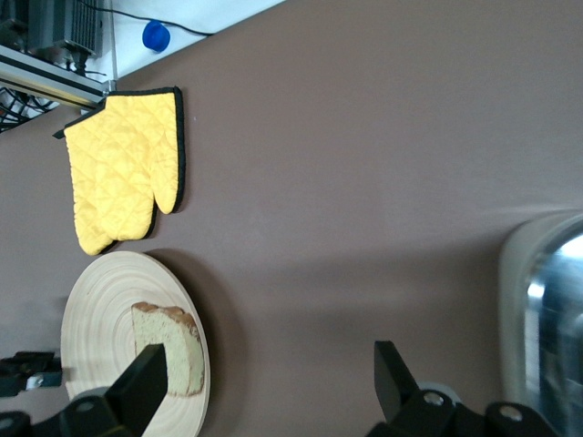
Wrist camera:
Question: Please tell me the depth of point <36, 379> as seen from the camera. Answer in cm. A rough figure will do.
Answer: Close to 56 cm.

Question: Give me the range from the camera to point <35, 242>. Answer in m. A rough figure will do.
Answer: Roughly 0.68 m from the viewpoint.

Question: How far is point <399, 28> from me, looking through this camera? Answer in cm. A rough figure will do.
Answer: Depth: 38 cm.

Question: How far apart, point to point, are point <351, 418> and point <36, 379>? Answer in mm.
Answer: About 504 mm, straight-line.

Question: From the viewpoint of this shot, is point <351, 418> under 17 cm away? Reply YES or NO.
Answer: NO

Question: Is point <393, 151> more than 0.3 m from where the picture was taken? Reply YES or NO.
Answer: YES

